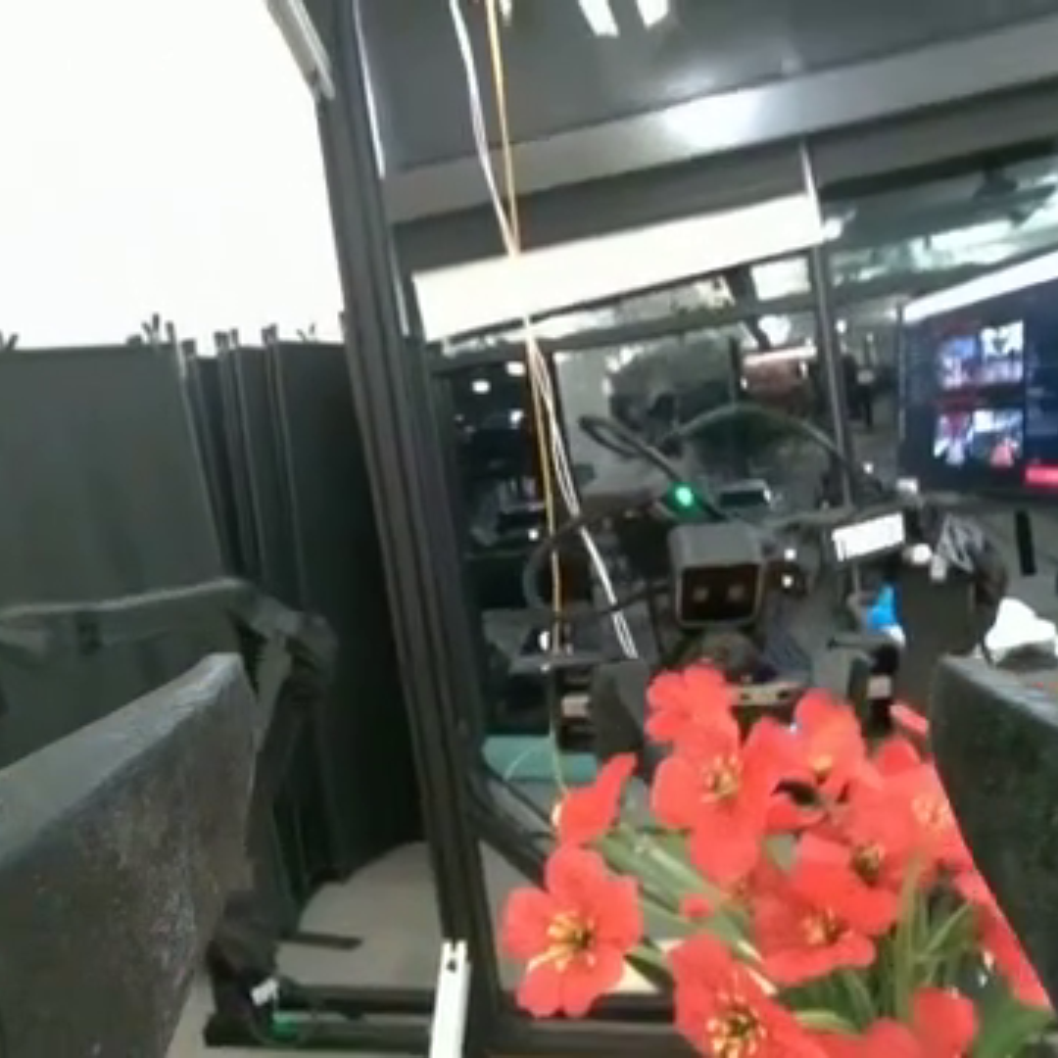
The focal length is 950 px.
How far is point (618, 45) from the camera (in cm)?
334.1
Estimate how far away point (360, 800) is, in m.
3.024
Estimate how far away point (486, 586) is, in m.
3.724
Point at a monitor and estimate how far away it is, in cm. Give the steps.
Position in the image: (1003, 368)
Edge pixels: (999, 271), (999, 498)
Size in the image = 498 − 271 = 227 px
Real size ≈ 30.8 cm
Distance = focal length × real size / size in the image = 950 × 30.8 / 227 = 128.9 cm
